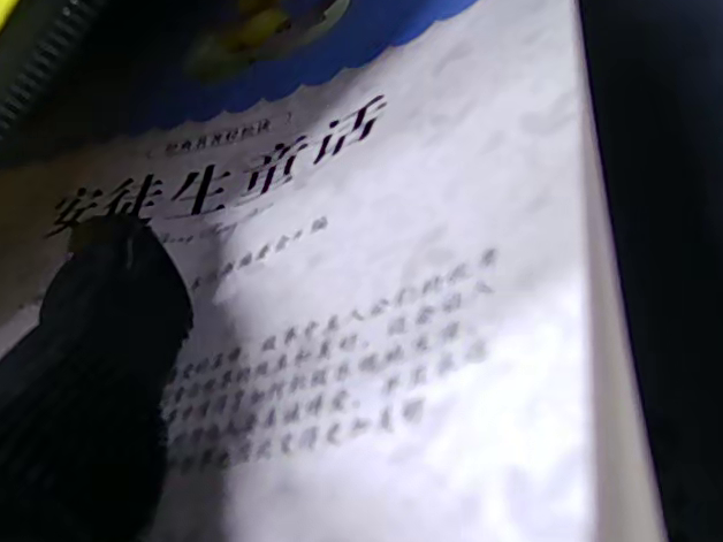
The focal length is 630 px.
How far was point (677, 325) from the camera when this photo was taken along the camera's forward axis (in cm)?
16.9

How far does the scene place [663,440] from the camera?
164 millimetres

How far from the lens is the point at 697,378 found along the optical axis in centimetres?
16.4

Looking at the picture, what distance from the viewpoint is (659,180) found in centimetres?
18.1

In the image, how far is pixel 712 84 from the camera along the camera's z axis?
180 mm

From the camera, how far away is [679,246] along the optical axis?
0.174 m

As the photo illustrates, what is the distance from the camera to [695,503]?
15.7cm

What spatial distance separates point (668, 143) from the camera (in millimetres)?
182
